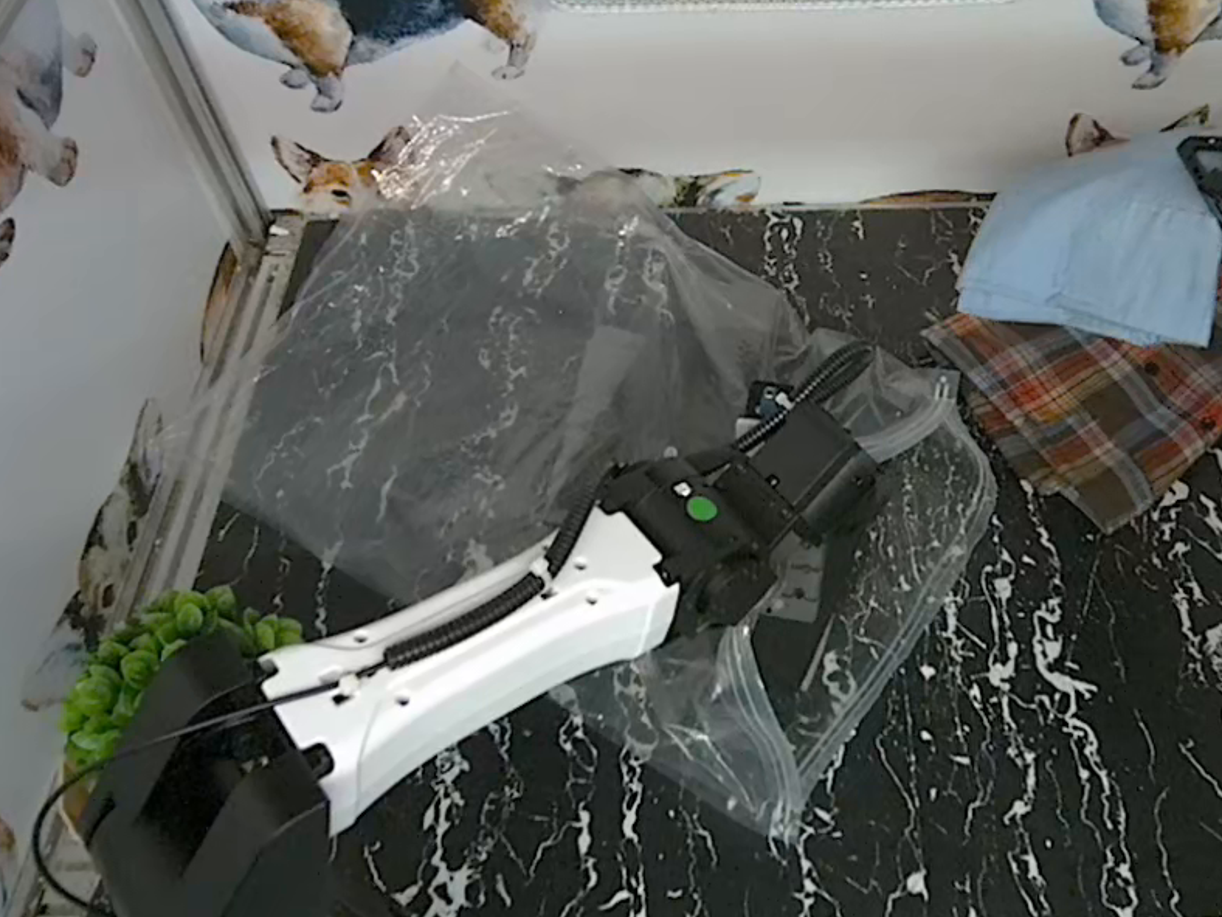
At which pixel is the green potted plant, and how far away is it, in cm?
(210, 618), 75.9 cm
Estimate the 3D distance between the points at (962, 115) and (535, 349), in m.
0.498
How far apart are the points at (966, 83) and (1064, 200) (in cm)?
26.9
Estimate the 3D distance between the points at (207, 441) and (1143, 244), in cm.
85.6
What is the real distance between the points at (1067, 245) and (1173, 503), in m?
0.260
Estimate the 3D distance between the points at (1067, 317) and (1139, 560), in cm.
22.1
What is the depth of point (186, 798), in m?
0.460
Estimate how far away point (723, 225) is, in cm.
124.1
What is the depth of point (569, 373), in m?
1.103
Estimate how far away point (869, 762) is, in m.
0.872
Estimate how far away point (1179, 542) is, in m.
0.988
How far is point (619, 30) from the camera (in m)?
1.110
